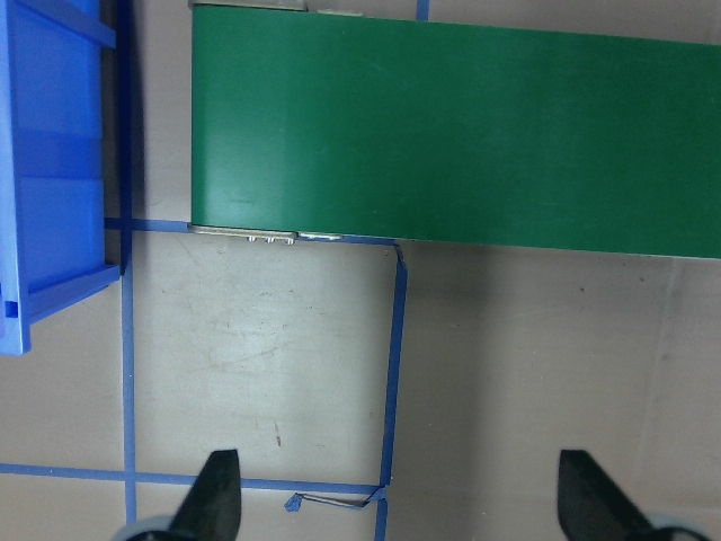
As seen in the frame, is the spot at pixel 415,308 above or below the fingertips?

Above

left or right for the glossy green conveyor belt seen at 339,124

Left

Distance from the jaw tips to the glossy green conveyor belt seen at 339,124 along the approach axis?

22.9 cm

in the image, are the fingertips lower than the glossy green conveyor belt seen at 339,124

Yes

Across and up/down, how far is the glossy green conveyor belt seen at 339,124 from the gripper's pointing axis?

3.1 cm left, 13.8 cm up

